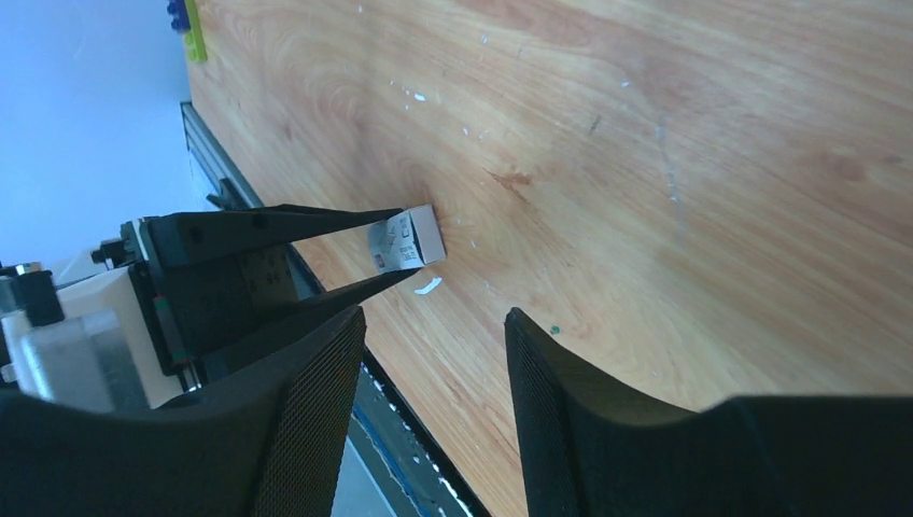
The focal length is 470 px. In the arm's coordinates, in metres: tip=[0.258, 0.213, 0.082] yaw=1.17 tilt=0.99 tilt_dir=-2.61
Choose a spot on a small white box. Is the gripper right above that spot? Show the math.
Small white box: at (404, 237)
Spot straight below the gripper: (564, 268)
Gap right in the image ≈ -0.094 m
Gap up in the image ≈ -0.006 m (measured in the arm's xy plane; from this camera angle, the point appears above the landing spot)
Image right, in the arm's axes = (cos(yaw), sin(yaw)) = (cos(1.17), sin(1.17)) = (0.390, 0.921)
Image up, in the arm's axes = (-sin(yaw), cos(yaw)) = (-0.921, 0.390)
Move = gap right × image right + gap up × image up = -0.094 × (0.390, 0.921) + (-0.006) × (-0.921, 0.390) = (-0.031, -0.089) m
New position = tip + move = (0.258, 0.213) + (-0.031, -0.089) = (0.227, 0.124) m
Distance to move = √((-0.031)² + (-0.089)²) = 0.094 m
Lined up (within 0.02 m)? 0.094 ≥ 0.02, so no
